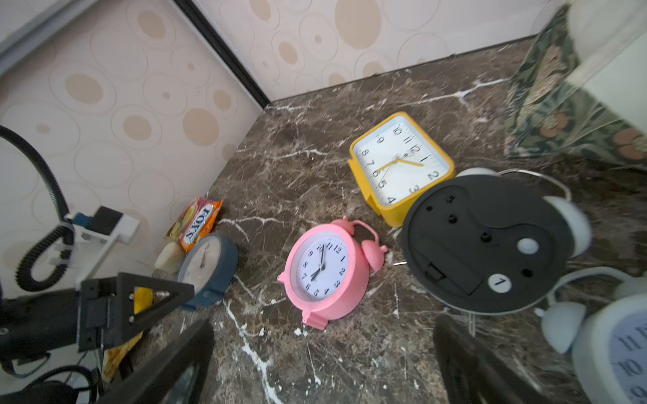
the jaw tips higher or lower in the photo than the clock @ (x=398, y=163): lower
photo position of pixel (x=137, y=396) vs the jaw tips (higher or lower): lower
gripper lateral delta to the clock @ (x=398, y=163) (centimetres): right 10
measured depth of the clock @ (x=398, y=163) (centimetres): 31
